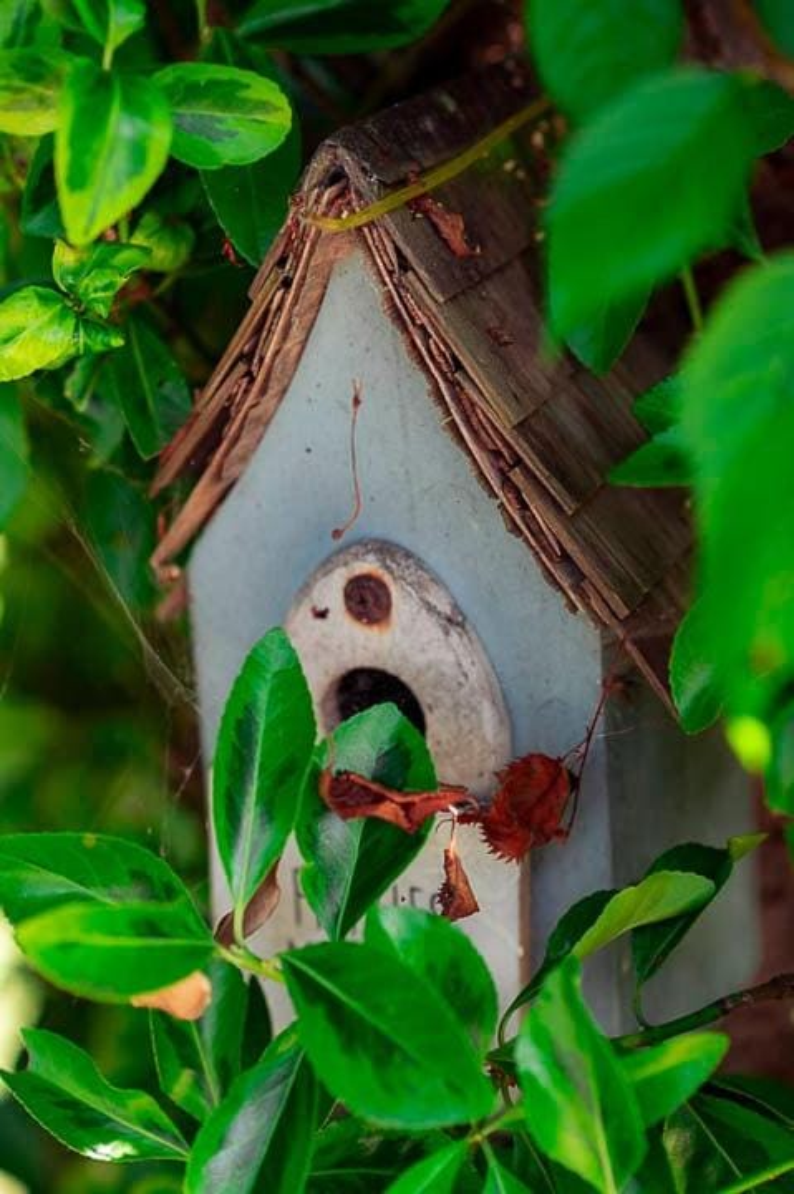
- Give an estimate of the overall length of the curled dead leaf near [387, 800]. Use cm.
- 4.0 centimetres
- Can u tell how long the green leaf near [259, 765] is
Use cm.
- 7.4 centimetres
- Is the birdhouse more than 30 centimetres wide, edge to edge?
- no
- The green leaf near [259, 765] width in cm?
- 2.3 centimetres
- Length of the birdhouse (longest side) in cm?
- 27.0 centimetres
